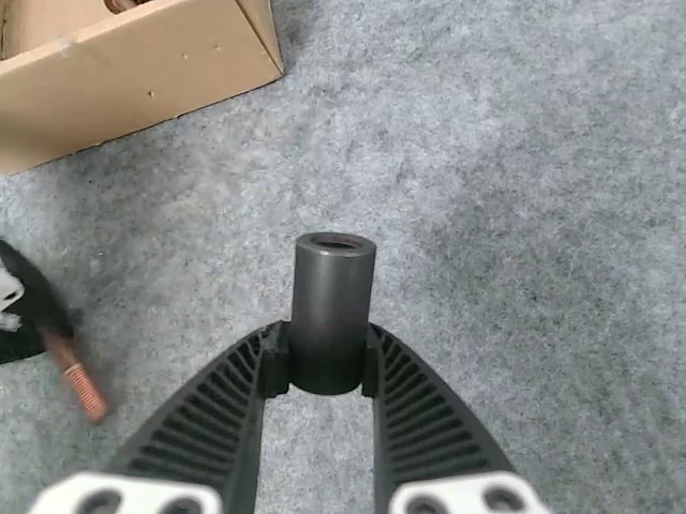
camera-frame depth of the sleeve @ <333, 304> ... 0.117 metres
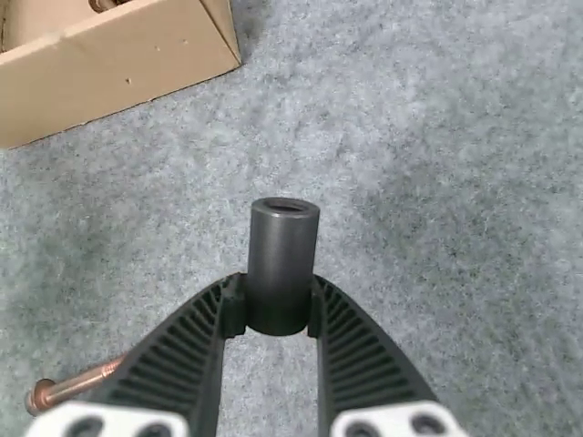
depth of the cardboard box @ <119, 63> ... 0.240 metres
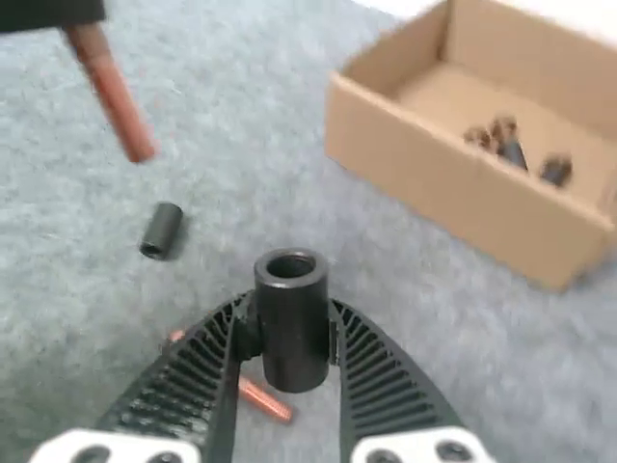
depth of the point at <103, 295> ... 0.255 metres
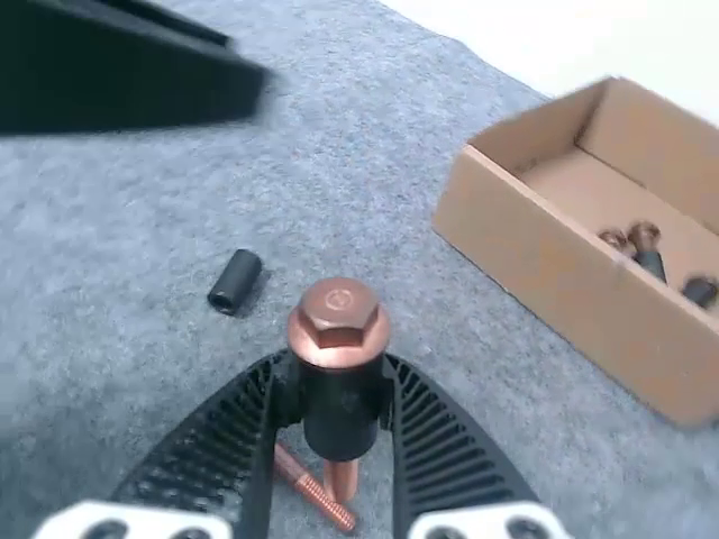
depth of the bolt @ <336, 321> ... 0.106 metres
